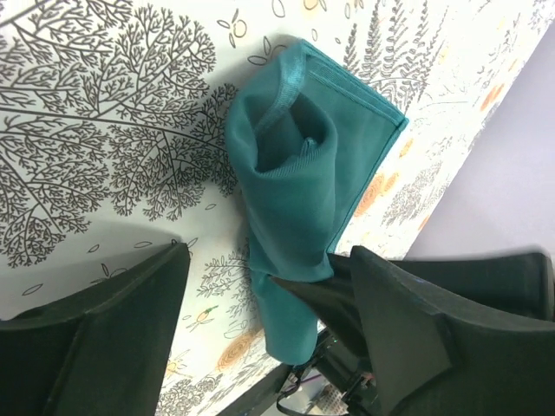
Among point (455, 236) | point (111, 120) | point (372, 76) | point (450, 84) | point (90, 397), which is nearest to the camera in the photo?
point (90, 397)

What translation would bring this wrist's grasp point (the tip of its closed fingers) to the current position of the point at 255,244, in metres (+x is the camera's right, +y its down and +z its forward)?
(-0.007, 0.000, 0.028)

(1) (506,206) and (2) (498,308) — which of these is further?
(1) (506,206)

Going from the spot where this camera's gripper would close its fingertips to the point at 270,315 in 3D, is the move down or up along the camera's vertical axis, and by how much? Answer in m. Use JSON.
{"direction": "down", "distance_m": 0.050}

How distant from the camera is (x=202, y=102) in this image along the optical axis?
0.382ft

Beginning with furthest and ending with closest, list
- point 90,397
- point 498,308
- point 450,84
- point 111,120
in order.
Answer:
point 450,84
point 498,308
point 111,120
point 90,397

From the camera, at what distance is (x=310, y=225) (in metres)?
0.144

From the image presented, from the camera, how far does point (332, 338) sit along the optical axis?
0.507m

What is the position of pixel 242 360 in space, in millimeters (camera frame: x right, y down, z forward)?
(-25, 130, 296)

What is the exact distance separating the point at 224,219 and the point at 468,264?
0.121m

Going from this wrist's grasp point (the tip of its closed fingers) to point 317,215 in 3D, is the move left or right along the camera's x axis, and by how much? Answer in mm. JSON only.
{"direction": "right", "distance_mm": 21}

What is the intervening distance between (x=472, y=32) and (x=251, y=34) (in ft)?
0.791

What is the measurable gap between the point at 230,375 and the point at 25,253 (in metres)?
0.239

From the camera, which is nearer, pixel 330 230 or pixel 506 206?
pixel 330 230

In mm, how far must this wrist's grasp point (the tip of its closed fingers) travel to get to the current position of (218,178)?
38

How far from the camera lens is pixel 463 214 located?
2.043 feet

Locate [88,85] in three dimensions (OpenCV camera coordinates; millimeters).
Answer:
(-47, -33, 87)

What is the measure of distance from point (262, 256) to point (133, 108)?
0.338 feet

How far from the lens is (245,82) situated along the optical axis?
0.413 ft

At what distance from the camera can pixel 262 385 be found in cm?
39.6

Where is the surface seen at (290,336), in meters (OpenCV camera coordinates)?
(0.013, 0.086, 0.231)

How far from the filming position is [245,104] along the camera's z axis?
0.383 feet

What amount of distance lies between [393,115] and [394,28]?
4.7cm

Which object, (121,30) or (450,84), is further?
(450,84)

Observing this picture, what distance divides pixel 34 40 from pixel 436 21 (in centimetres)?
22.4

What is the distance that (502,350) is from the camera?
5.3cm

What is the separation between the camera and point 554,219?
1.774 ft
